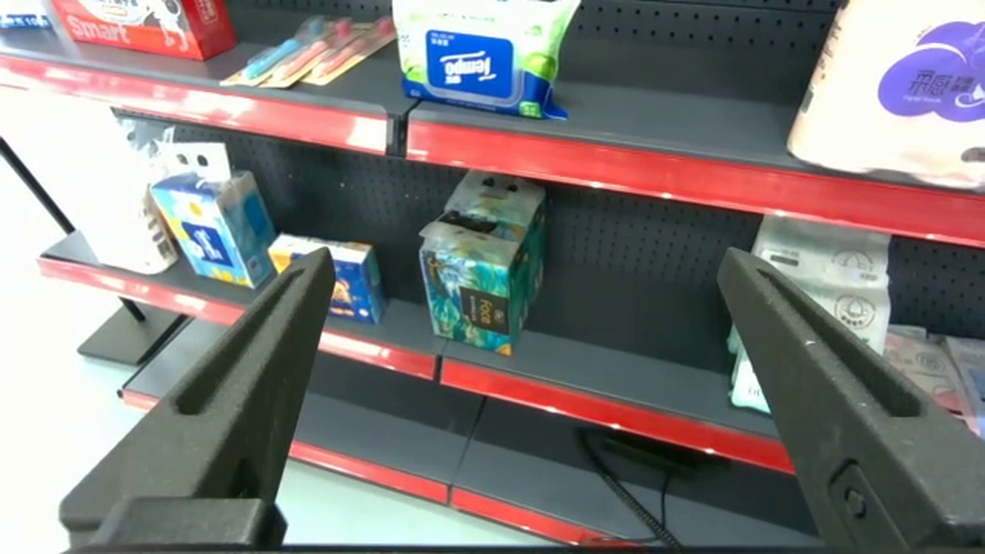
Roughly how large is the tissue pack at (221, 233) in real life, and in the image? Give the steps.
True size ≈ 18.1 cm
Edge pixels: (199, 177), (242, 286)
Apparent size = sqrt((242 - 199)^2 + (286 - 177)^2) = 117 px
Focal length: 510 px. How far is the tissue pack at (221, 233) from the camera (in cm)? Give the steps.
Distance = focal length * true size / apparent size = 510 * 18.1 / 117 = 78.9 cm
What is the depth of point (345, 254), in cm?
72.5
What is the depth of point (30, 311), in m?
1.35
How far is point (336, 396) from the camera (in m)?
1.06
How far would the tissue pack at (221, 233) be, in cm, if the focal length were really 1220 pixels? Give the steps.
Distance = focal length * true size / apparent size = 1220 * 18.1 / 117 = 188.7 cm
